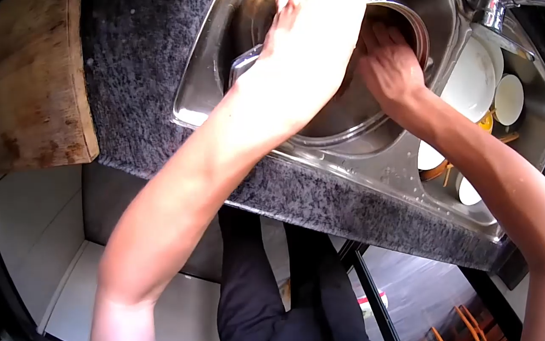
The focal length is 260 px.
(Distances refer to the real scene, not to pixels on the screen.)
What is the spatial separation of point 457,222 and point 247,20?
0.527 metres

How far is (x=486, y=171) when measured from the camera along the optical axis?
0.185 metres

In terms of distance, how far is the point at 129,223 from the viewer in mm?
180

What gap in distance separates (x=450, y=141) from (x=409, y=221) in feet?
0.736

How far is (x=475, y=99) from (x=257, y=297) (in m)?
0.682

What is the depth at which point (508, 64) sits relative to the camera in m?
0.369

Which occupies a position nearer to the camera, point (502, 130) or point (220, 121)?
point (220, 121)

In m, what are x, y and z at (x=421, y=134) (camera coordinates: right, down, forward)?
(0.161, -0.042, 0.250)

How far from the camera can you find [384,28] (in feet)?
0.951

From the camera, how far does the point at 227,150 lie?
0.561ft

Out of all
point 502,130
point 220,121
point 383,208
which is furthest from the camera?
point 502,130

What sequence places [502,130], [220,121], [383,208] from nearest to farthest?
[220,121] → [383,208] → [502,130]

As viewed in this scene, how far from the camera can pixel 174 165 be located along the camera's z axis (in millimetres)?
181

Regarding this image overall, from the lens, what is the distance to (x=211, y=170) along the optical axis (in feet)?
0.570

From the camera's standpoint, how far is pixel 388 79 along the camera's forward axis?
283 mm

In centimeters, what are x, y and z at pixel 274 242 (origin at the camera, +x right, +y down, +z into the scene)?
(0.7, 38.1, 135.5)

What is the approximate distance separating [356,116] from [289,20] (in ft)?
0.890

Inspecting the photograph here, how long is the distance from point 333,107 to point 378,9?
0.580 ft

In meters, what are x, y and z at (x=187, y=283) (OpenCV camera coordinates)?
(-0.504, 0.633, 1.352)

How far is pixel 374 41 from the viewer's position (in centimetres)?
30.5

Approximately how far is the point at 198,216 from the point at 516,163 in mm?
286
